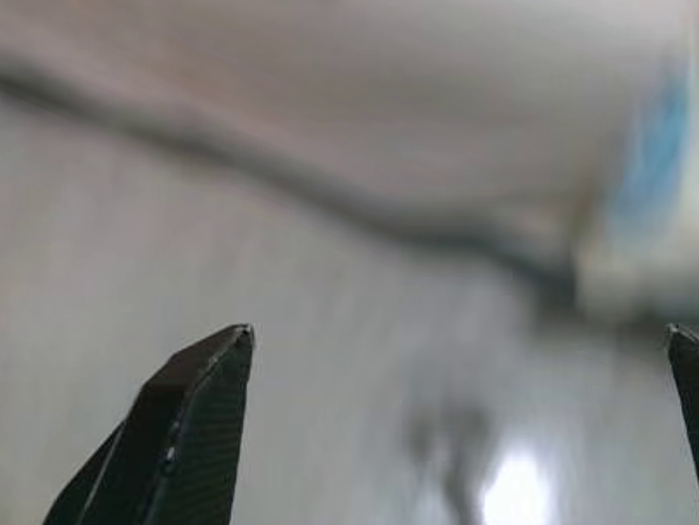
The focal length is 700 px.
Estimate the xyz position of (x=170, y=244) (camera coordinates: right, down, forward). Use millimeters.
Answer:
(-209, -22, 844)

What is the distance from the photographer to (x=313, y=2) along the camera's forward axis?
38.5cm

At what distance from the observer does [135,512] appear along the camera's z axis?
72 millimetres

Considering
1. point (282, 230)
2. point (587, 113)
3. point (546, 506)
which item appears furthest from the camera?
point (282, 230)

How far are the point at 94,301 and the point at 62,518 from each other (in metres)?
0.81

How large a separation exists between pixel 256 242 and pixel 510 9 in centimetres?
53.3

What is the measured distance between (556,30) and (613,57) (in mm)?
31

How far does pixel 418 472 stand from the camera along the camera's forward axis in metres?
0.72

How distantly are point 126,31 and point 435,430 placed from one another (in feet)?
1.56

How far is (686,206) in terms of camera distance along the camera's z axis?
0.27m

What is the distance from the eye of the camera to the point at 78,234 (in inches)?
33.89

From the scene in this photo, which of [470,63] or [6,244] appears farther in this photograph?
[6,244]

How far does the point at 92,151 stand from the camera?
87.6cm

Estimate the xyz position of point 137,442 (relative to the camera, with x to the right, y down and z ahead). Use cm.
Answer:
(-2.4, 2.0, 8.1)

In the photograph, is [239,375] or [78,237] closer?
[239,375]

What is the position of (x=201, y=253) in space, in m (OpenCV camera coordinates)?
(-0.172, -0.012, 0.837)

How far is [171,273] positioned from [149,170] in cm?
13.1

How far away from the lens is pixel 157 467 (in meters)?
0.08

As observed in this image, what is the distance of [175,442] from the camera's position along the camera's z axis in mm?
80

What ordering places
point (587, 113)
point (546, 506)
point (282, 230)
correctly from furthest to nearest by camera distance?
1. point (282, 230)
2. point (546, 506)
3. point (587, 113)

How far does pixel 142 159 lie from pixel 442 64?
569mm

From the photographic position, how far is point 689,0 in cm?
31.5

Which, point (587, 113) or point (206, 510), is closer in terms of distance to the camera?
point (206, 510)
